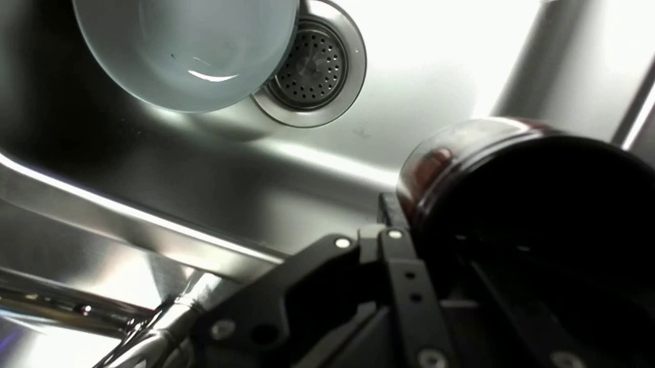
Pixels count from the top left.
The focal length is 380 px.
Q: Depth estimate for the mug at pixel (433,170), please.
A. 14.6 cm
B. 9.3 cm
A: A. 14.6 cm
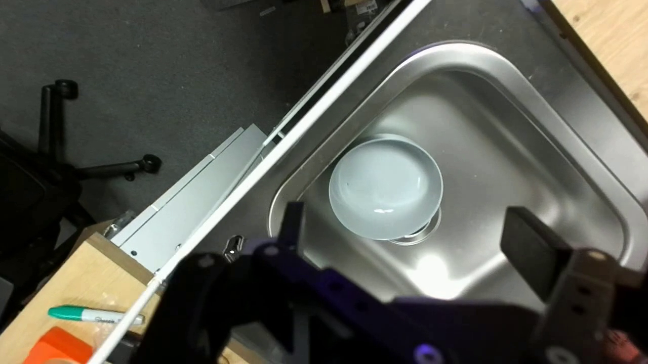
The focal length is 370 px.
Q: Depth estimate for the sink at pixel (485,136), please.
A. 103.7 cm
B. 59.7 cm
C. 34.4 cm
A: B. 59.7 cm
